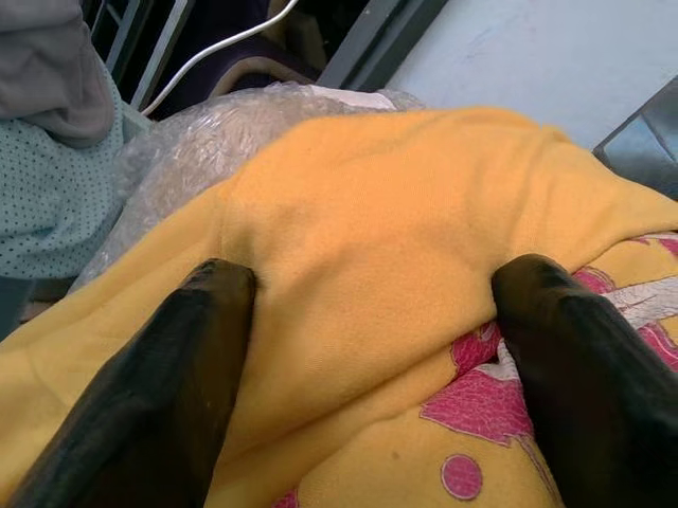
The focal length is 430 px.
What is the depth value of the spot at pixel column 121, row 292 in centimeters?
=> 11.4 cm or so.
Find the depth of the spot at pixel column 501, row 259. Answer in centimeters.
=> Maybe 10.3 cm.
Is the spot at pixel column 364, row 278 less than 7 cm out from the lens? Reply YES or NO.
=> NO
